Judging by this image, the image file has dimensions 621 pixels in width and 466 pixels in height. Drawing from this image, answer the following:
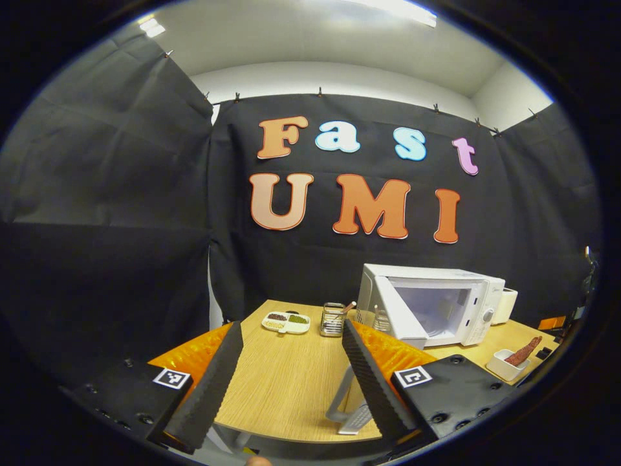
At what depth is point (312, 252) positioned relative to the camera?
0.966m

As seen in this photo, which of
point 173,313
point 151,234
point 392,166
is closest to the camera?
point 151,234

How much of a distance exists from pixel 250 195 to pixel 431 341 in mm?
1032

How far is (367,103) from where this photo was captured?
1001 mm

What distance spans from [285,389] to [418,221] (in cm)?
95.0

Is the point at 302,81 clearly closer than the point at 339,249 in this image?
No

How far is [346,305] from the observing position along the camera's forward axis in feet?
3.121

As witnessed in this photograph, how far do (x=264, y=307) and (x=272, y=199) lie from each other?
0.575 meters

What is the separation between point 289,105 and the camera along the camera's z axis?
103.9 cm

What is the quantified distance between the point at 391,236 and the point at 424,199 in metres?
0.282

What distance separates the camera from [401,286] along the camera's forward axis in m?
0.460

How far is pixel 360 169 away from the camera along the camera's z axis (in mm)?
961

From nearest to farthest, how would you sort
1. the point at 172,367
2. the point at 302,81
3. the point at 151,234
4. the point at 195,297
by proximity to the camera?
the point at 172,367 < the point at 151,234 < the point at 195,297 < the point at 302,81

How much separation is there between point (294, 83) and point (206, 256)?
1.390m

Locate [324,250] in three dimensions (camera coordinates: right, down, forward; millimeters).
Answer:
(66, 90, 961)

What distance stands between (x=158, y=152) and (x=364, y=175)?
0.948 metres

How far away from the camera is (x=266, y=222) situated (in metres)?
0.997

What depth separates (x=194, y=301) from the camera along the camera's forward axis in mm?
827

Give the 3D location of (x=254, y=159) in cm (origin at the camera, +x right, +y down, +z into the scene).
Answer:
(-29.1, -45.0, 101.7)

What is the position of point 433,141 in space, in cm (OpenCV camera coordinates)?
(72.9, -59.7, 93.8)

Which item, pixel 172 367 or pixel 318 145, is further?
pixel 318 145

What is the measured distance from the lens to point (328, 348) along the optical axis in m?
0.499

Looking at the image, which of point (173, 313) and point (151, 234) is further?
point (173, 313)
